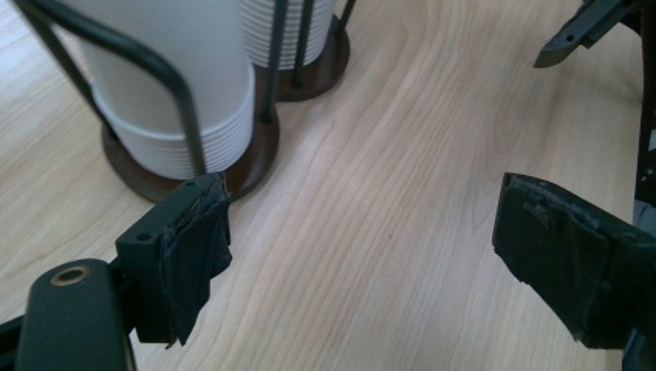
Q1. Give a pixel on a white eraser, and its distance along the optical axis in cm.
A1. The camera can't see the white eraser from here.

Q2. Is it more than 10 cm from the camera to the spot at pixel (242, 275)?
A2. Yes.

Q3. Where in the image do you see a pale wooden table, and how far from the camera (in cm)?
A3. (387, 192), 24 cm

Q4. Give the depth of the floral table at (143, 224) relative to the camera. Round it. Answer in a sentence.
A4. This photo doesn't show any floral table.

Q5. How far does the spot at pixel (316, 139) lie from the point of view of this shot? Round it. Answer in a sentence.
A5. It's about 24 cm away.

